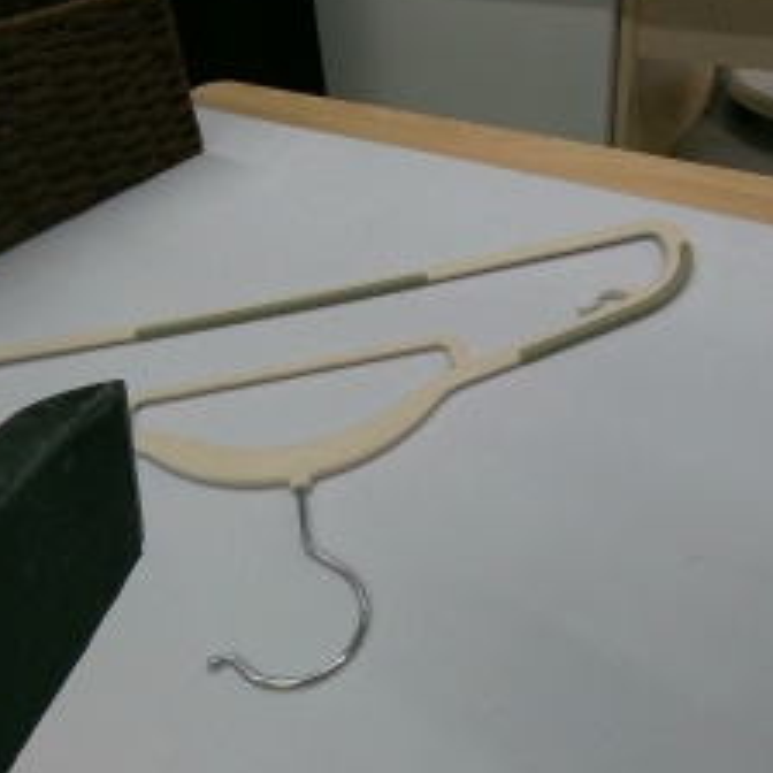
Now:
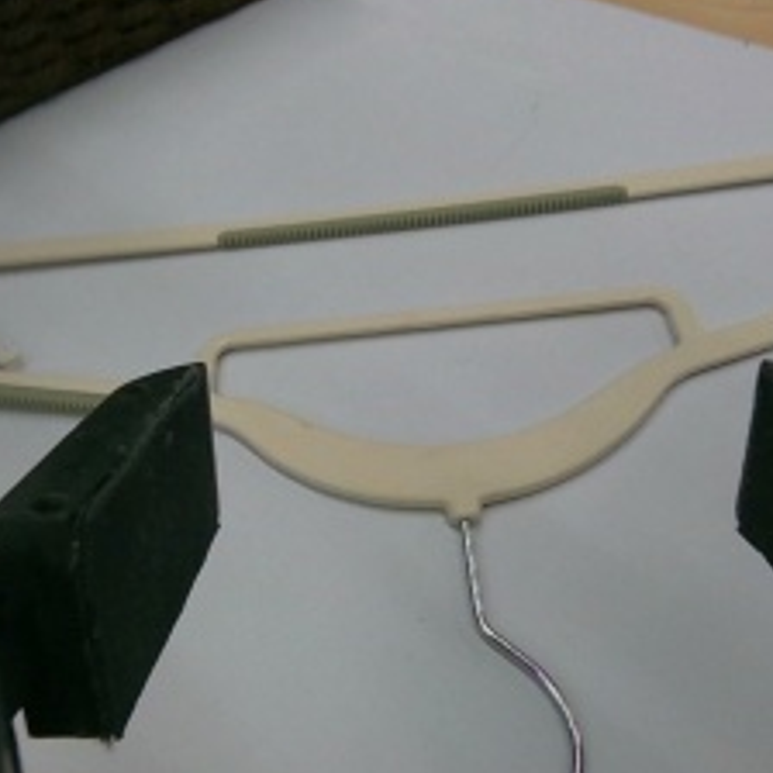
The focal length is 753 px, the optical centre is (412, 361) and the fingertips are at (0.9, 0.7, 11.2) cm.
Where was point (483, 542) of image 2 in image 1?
[313, 502]
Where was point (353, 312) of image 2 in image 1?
[231, 372]
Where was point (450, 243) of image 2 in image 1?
[302, 321]
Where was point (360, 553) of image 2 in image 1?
[229, 518]
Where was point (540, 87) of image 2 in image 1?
[374, 214]
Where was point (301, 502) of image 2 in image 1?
[189, 492]
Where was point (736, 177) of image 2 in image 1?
[503, 261]
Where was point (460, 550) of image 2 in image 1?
[297, 507]
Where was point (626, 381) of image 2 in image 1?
[415, 395]
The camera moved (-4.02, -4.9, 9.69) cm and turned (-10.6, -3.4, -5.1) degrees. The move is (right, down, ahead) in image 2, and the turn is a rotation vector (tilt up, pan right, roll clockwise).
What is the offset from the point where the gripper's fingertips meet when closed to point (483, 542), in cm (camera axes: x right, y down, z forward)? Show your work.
Same point in image 1: (313, 502)
Lens distortion: small
Corrected for the turn = (313, 502) rotated by (10.6, 3.4, 5.1) degrees = (354, 354)
Shift in y = 354 - 542 = -188 px
Pixels from centre = 354 - 361 = -7 px
Depth = (focal length * move down - pixels from centre * move ahead) / shift = (753 * (-4.9) - (-7) * 9.69) / (-188) = (-3689.7 - (-67.83)) / (-188) = -3621.87 / (-188) = 19.3 cm
Right of the camera = (x - centre x) * depth / focal length = (483 - 412) * 19.3 / 753 = 1.8 cm
Down from the camera = (y - centre y) * depth / focal length = (542 - 361) * 19.3 / 753 = 4.6 cm
From the fingertips = (right, down, depth) - fingertips = (1.8, 4.6, 19.3) - (0.9, 0.7, 11.2) = (0.9, 3.9, 8.1) cm
Would the fingertips close on that exact spot? no
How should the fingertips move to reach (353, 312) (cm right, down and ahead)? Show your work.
Same point in image 1: (231, 372)
Lens distortion: small
Corrected for the turn = (231, 372) rotated by (10.6, 3.4, 5.1) degrees = (281, 218)
Shift in y = 218 - 312 = -94 px
Pixels from centre = 218 - 361 = -143 px
Depth = (focal length * move down - pixels from centre * move ahead) / shift = (753 * (-4.9) - (-143) * 9.69) / (-94) = (-3689.7 - (-1385.67)) / (-94) = -2304.03 / (-94) = 24.5 cm
Right of the camera = (x - centre x) * depth / focal length = (353 - 412) * 24.5 / 753 = -1.9 cm
Down from the camera = (y - centre y) * depth / focal length = (312 - 361) * 24.5 / 753 = -1.6 cm
From the fingertips = (right, down, depth) - fingertips = (-1.9, -1.6, 24.5) - (0.9, 0.7, 11.2) = (-2.8, -2.3, 13.3) cm
Would the fingertips close on that exact spot? no
